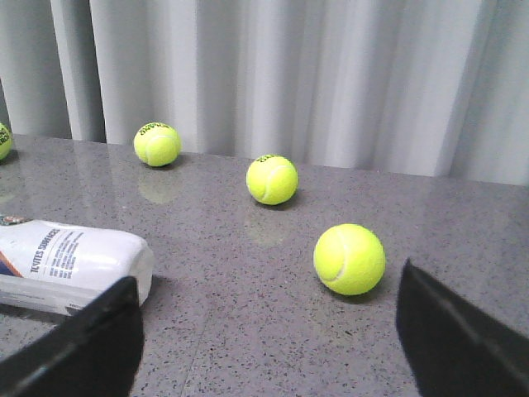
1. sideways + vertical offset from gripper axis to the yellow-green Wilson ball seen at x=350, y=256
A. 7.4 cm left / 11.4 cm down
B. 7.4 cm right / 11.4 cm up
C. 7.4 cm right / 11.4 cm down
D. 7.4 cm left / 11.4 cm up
C
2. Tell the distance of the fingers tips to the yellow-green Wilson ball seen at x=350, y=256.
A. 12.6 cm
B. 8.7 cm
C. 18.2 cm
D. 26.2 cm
D
